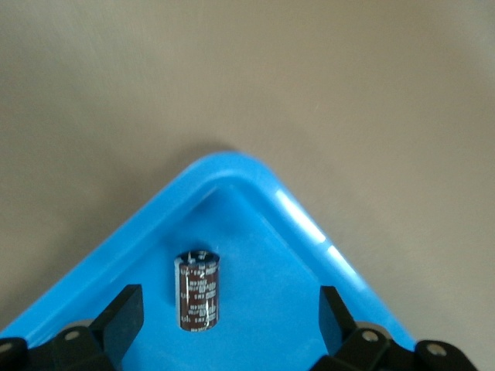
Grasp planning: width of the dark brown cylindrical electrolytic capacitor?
2.9 cm

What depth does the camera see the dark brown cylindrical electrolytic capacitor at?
19.3 cm

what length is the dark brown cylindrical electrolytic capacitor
5.3 cm

